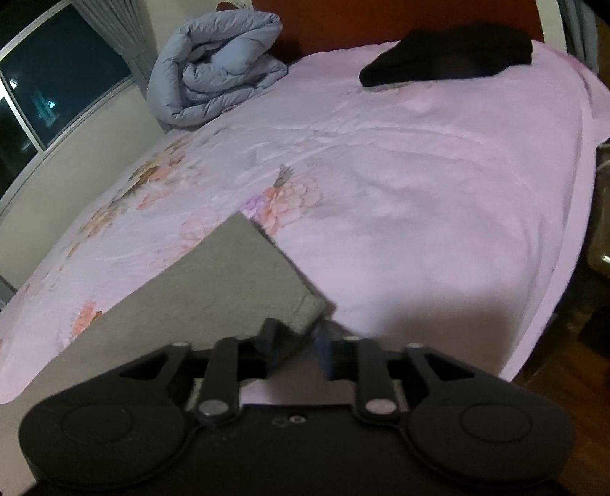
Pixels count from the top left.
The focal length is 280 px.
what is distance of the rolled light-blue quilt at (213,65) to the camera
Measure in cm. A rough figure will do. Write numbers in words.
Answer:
Sixty-nine centimetres
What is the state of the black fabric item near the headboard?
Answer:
The black fabric item is folded and lying flat.
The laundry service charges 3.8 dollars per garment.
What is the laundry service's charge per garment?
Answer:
3.8 dollars
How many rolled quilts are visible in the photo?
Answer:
There is one rolled quilt visible.
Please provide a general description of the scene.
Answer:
The photo shows a bed covered with a pink floral sheet, with bedding and folded fabric items resting on it. A window with a grey curtain is on the left, and a dark gripper extends into the view from the bottom edge.
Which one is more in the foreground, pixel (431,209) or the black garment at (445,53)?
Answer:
Pixel (431,209)
